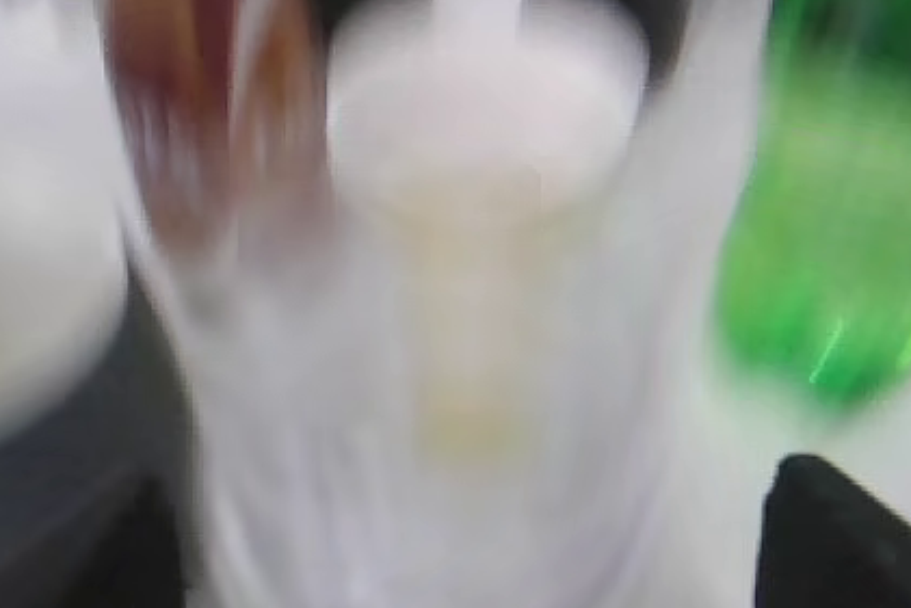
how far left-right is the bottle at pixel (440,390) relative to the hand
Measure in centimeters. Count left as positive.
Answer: +0.7
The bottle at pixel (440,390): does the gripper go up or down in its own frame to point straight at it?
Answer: down
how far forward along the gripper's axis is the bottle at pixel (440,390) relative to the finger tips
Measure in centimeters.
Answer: 18.3
